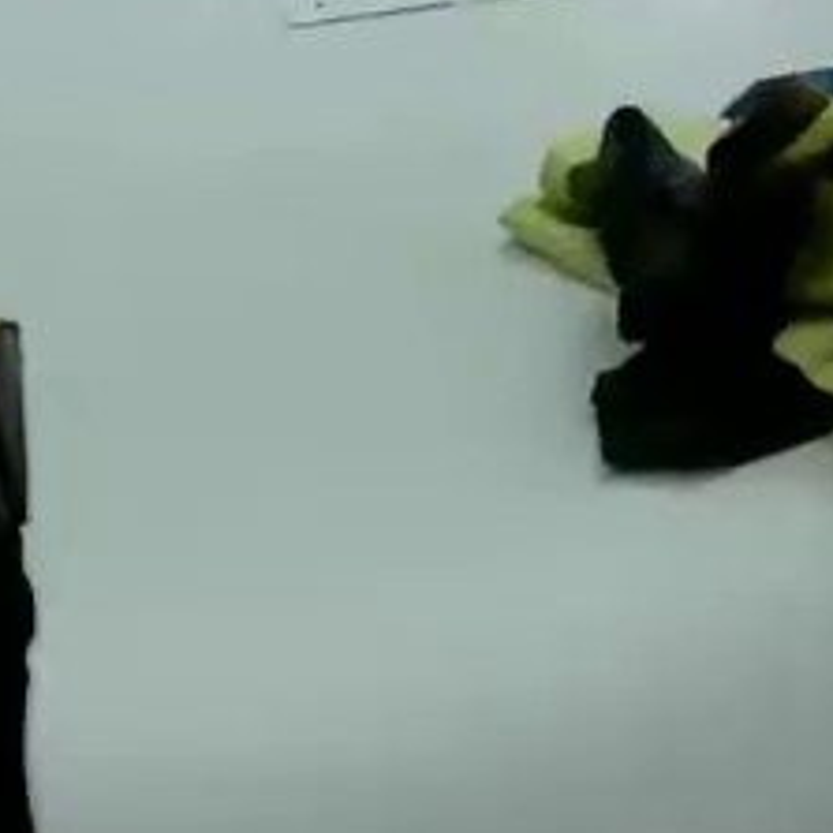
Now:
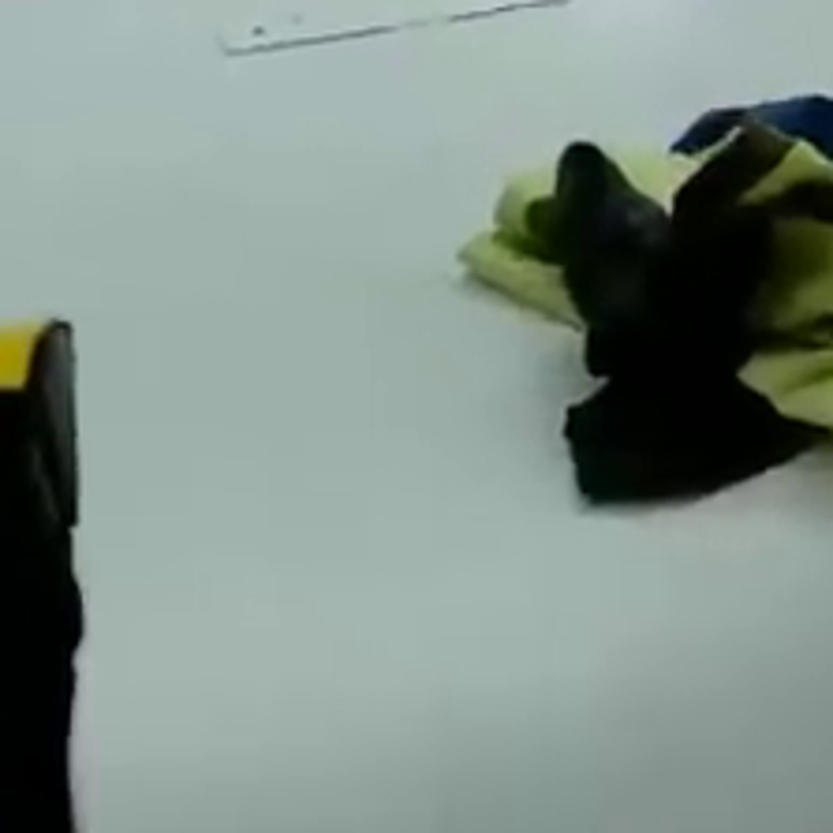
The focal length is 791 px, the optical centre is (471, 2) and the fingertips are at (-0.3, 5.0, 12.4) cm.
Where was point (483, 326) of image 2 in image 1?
[522, 293]
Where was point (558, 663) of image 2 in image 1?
[567, 636]
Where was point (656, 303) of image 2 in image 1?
[696, 269]
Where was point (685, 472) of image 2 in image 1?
[715, 444]
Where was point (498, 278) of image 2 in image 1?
[540, 243]
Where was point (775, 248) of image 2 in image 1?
[817, 213]
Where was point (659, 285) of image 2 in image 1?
[699, 250]
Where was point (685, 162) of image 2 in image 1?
[726, 124]
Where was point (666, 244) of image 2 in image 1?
[703, 205]
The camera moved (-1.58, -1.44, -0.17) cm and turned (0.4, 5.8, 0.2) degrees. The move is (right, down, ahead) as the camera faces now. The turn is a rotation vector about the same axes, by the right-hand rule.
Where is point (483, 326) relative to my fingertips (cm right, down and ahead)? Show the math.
Same point in image 1: (522, 293)
Lens distortion: large, but it mostly cancels out here
Corrected for the turn = (522, 293) rotated by (-0.4, -5.8, -0.2) degrees = (443, 299)
Shift in x = 443 − 483 = -40 px
Pixels from centre = 443 − 471 = -28 px
Depth = (focal length × move right − pixels from centre × move ahead) / shift = (791 × (-1.58) − (-28) × (-0.17)) / (-40) = (-1249.78 − 4.76) / (-40) = -1254.54 / (-40) = 31.4 cm
Right of the camera ≈ 0.5 cm
Down from the camera ≈ 13.7 cm
Offset = (right, down, depth) − fingertips = (0.5, 13.7, 31.4) − (-0.3, 5.0, 12.4) = (0.8, 8.7, 19.0) cm
Between the fingers? no
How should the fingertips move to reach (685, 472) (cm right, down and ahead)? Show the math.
Same point in image 1: (715, 444)
Lens distortion: large, but it mostly cancels out here
Corrected for the turn = (715, 444) rotated by (-0.4, -5.8, -0.2) degrees = (632, 439)
Shift in x = 632 − 685 = -53 px
Pixels from centre = 632 − 471 = 161 px
Depth = (focal length × move right − pixels from centre × move ahead) / shift = (791 × (-1.58) − 161 × (-0.17)) / (-53) = (-1249.78 − (-27.37)) / (-53) = -1222.41 / (-53) = 23.1 cm
Right of the camera ≈ 7.4 cm
Down from the camera ≈ 16.3 cm
Offset = (right, down, depth) − fingertips = (7.4, 16.3, 23.1) − (-0.3, 5.0, 12.4) = (7.7, 11.3, 10.7) cm
Between the fingers? no
